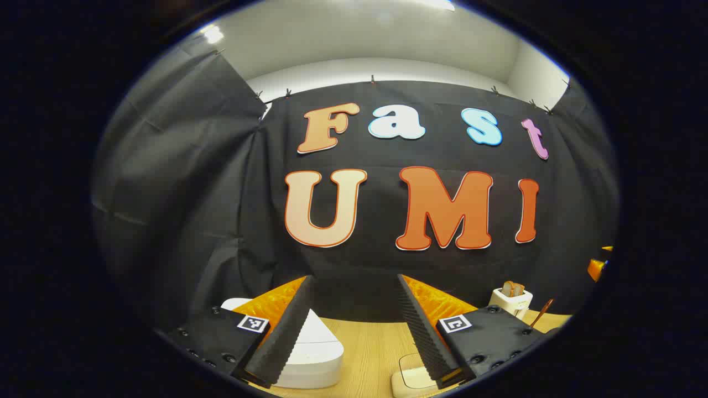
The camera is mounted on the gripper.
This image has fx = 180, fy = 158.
The distance between the lens and point (365, 230) is 57.1 centimeters.
Between point (358, 126) and point (385, 251), the one that lies farther from the camera is point (358, 126).
In the real scene, point (365, 230) and point (454, 247) are separated by 30.7 centimeters, point to point.
